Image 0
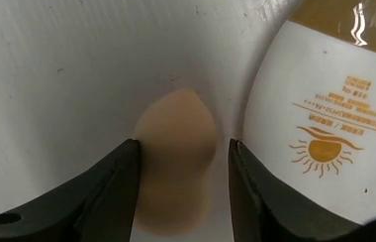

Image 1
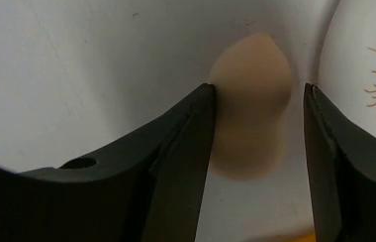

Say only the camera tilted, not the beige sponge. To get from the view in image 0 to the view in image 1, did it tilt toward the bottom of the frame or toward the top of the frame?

Toward the bottom of the frame.

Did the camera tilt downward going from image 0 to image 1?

Yes.

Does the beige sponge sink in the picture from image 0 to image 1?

No.

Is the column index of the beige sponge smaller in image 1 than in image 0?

No.

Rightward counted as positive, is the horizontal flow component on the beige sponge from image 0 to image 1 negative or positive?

Positive.

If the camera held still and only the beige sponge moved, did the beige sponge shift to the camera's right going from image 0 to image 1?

Yes.

